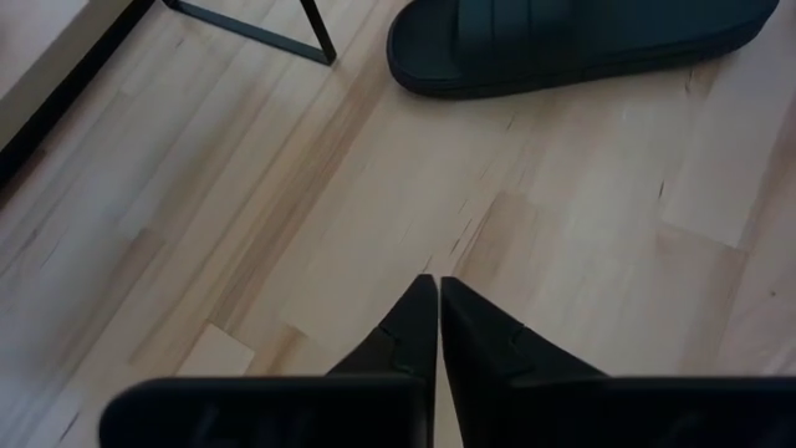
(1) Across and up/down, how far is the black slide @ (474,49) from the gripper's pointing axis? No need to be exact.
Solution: right 0.04 metres, then up 0.08 metres
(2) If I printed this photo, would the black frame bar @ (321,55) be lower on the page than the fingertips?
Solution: no
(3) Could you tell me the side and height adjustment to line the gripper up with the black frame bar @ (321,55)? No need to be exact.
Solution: left 0.08 metres, then up 0.08 metres
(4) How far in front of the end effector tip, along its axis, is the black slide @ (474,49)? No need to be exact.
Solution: 0.18 metres
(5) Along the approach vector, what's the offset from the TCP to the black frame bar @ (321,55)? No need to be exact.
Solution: 0.26 metres
